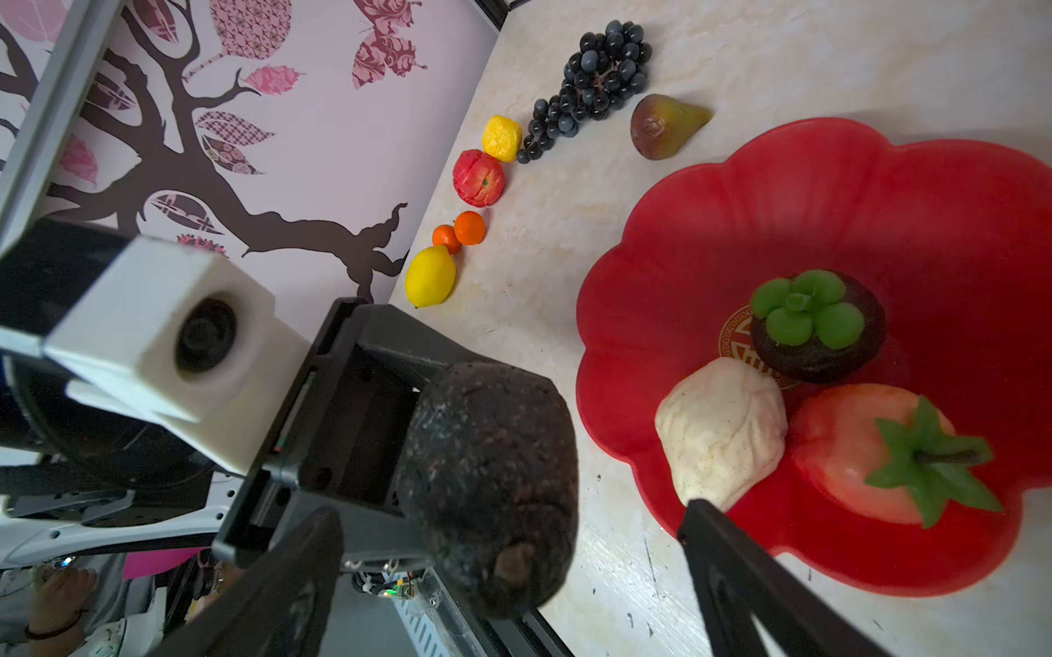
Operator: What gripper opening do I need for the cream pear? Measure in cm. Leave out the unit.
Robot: 7.9
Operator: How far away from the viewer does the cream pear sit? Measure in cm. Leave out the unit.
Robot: 20.5
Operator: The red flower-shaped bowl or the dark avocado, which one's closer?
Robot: dark avocado
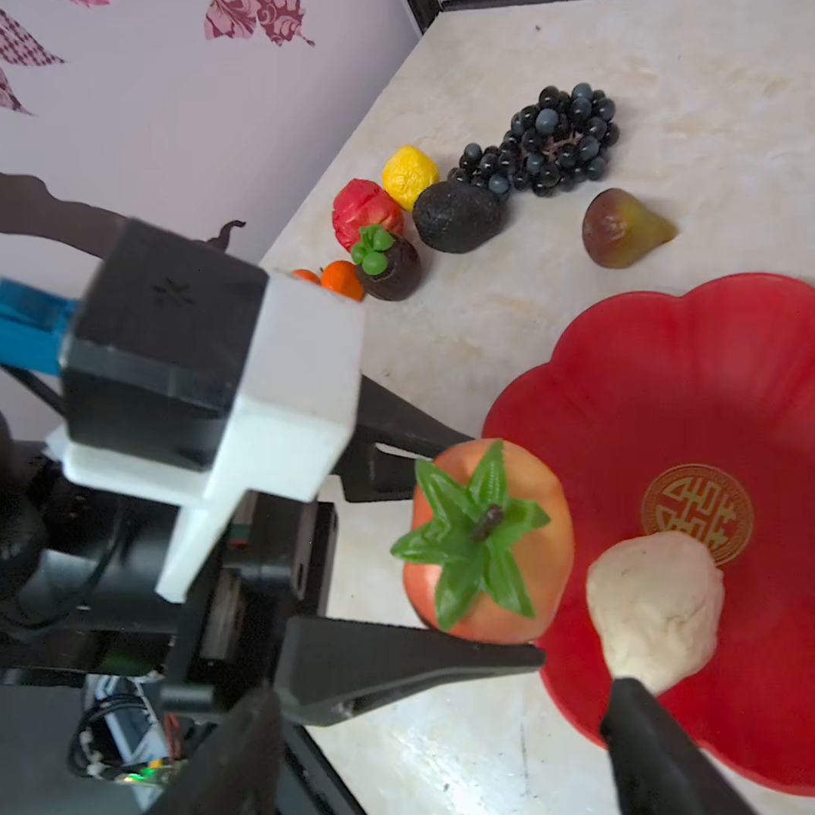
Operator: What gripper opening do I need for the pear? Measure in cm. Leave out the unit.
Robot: 6.7
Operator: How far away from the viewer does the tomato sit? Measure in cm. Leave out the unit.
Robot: 14.0
